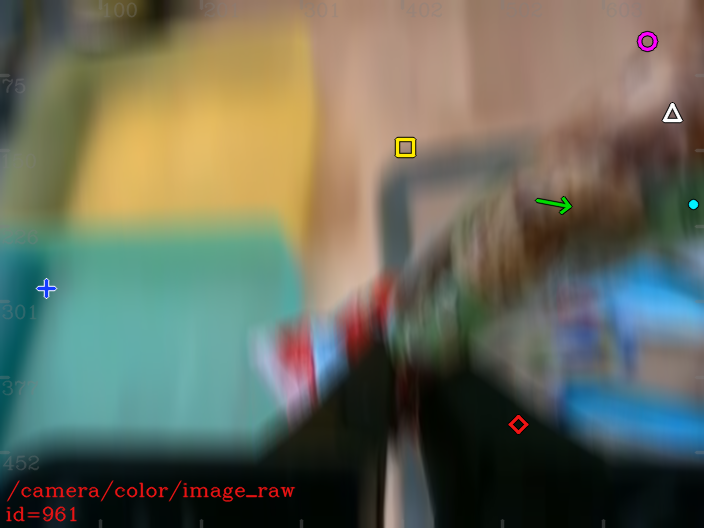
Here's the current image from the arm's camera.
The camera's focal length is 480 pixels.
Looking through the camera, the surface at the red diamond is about 63 millimeters away.
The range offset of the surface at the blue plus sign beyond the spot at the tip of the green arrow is 337 millimeters.
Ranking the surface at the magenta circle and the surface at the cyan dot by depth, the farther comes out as the surface at the magenta circle.
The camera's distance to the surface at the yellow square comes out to 403 millimeters.
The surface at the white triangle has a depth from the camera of 66 millimeters.
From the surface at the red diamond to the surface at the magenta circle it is 452 millimeters.
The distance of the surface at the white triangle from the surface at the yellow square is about 346 millimeters.
